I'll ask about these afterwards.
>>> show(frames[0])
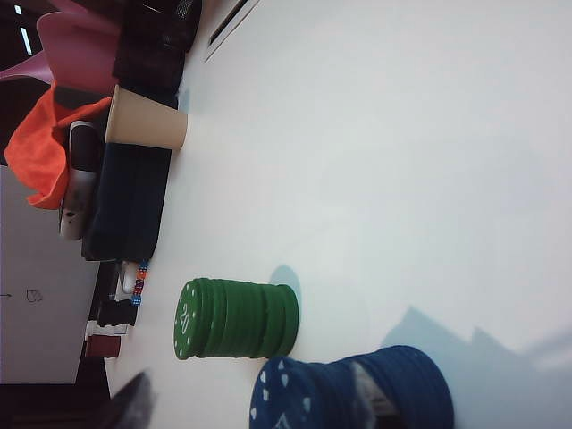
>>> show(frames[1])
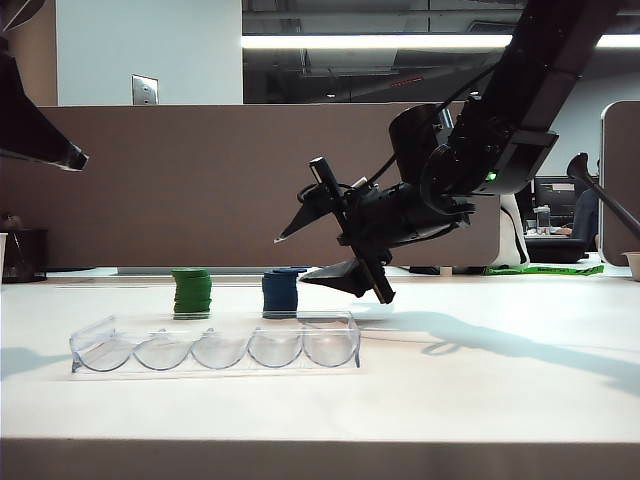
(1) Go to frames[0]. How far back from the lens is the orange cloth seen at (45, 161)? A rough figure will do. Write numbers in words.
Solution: twenty-three inches
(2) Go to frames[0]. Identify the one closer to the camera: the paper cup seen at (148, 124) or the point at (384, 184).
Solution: the point at (384, 184)
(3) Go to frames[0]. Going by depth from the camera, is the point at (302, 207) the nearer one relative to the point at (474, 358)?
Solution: no
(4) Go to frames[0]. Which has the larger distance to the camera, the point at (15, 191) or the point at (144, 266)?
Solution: the point at (15, 191)
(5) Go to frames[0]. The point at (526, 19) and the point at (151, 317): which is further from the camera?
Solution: the point at (151, 317)
